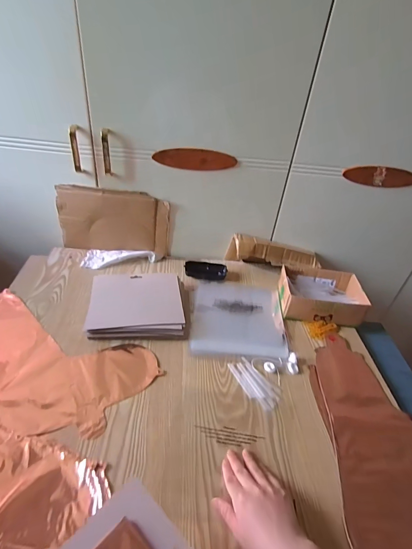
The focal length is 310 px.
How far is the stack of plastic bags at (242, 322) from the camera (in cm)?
71.7
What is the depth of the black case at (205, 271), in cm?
83.4
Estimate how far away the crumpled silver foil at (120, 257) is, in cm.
81.0
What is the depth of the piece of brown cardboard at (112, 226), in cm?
79.8
